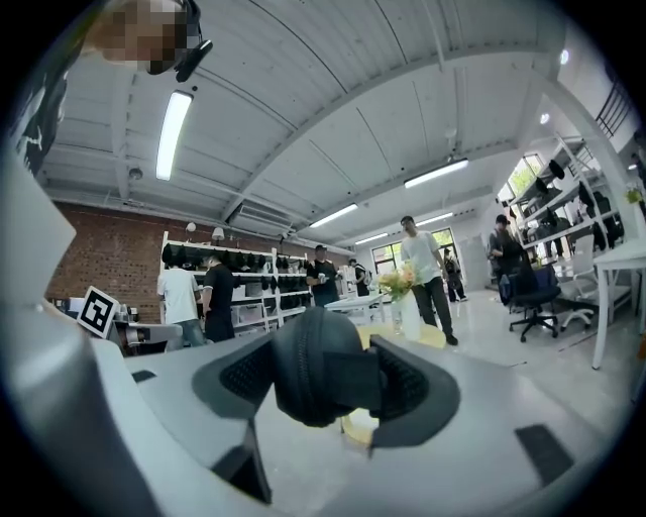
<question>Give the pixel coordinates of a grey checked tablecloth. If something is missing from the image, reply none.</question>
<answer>none</answer>
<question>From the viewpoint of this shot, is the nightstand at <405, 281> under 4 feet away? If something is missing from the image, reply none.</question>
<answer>none</answer>
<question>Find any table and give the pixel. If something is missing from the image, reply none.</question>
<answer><436, 336></answer>
